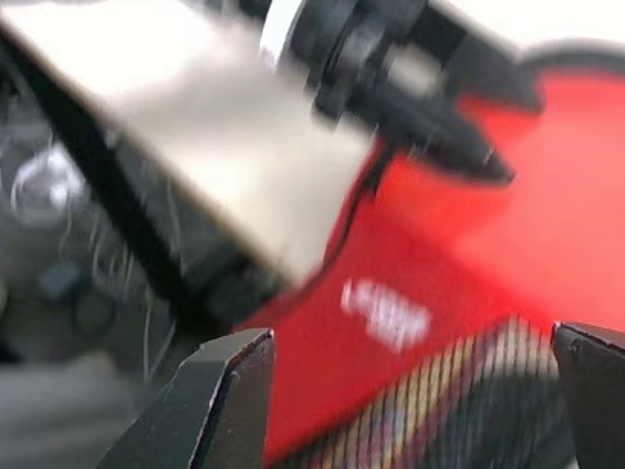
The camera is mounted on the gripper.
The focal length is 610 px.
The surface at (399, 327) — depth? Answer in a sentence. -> The surface at (399, 327) is at a depth of 0.227 metres.
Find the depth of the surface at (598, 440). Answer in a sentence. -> The distance from the camera to the surface at (598, 440) comes out to 0.083 metres.
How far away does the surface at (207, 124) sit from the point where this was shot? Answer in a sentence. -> The camera is separated from the surface at (207, 124) by 0.342 metres.
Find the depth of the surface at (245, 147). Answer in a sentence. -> The camera sees the surface at (245, 147) at a depth of 0.322 metres.
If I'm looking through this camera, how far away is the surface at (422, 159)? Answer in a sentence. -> The image puts the surface at (422, 159) at a depth of 0.252 metres.
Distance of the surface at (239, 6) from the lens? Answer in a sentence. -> The depth of the surface at (239, 6) is 0.258 metres.
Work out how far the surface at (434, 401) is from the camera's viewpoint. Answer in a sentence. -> Judging by eye, the surface at (434, 401) is 0.208 metres from the camera.
